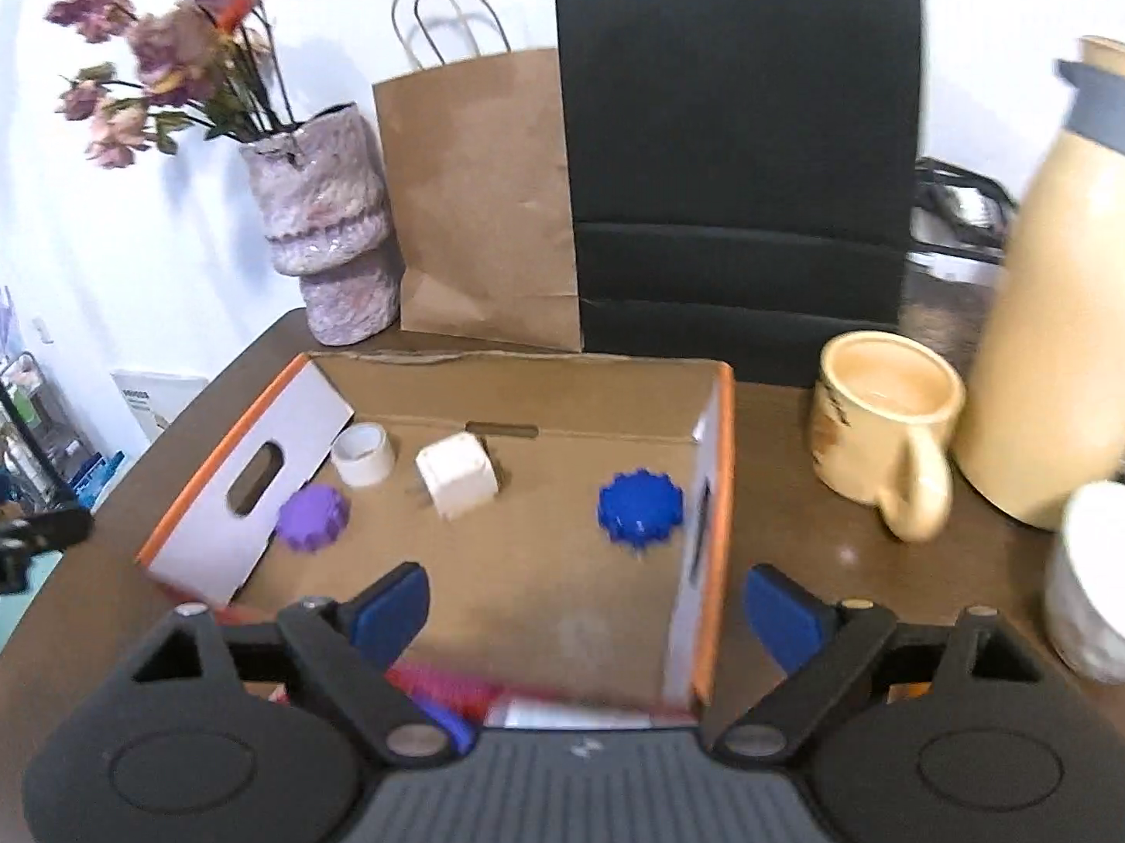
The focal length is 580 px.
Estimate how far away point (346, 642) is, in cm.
7.7
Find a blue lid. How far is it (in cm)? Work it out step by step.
Location: (640, 507)
Opposite edges: (598, 509), (682, 509)
Size in the image = 682 − 598 = 84 px
Physical size ≈ 5.1 cm
Distance from the camera = focal length × physical size / size in the image = 580 × 5.1 / 84 = 35.2 cm
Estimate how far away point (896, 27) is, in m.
0.254
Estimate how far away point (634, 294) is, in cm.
44.2
